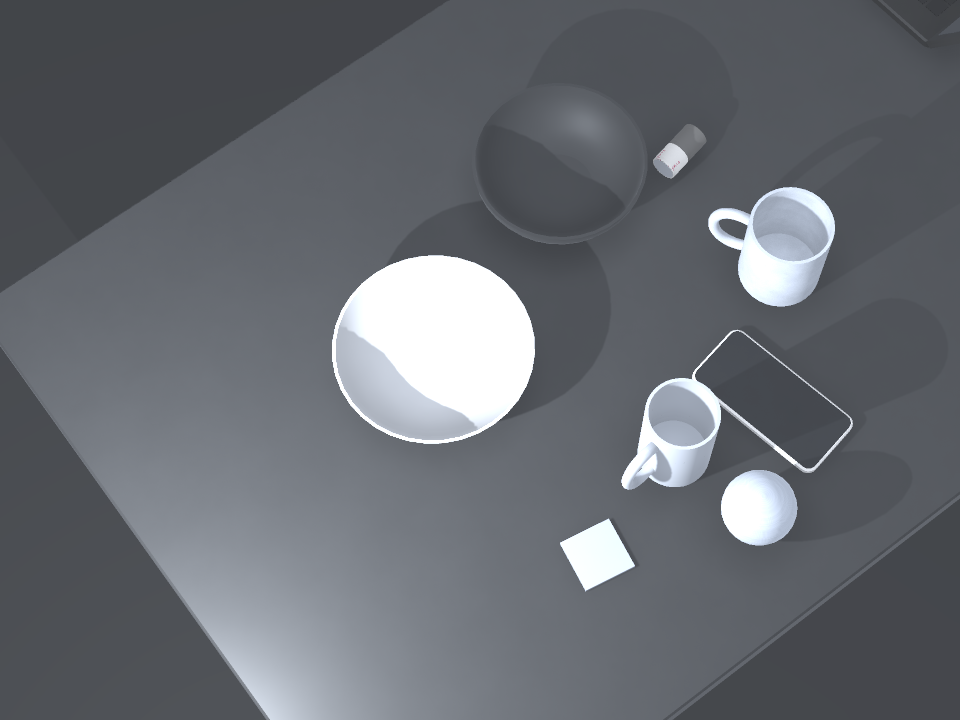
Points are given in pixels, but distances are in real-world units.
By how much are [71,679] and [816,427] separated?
3.738 feet

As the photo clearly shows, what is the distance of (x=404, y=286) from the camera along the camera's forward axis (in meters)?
1.826

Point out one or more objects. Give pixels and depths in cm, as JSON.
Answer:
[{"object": "mug", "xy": [785, 237], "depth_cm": 187.1}, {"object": "ball", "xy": [759, 507], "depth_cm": 170.9}]

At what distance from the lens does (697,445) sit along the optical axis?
169.0 centimetres

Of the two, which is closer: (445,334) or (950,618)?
(445,334)

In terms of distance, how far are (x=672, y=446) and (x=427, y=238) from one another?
0.345m

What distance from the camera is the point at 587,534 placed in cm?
176.6

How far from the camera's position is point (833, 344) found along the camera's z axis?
1834 mm

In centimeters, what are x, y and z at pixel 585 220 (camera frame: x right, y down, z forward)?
(10.1, -13.3, 187.8)

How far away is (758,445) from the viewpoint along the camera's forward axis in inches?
70.82

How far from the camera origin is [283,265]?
73.71 inches

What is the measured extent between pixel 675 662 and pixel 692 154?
49.2cm

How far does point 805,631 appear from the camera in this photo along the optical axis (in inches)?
98.89

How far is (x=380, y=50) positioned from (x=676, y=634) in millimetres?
652

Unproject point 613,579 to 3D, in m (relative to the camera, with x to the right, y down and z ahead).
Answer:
(0.119, 0.195, 1.754)

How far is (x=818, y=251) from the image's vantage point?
1.844 meters

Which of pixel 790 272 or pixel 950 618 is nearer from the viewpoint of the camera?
pixel 790 272
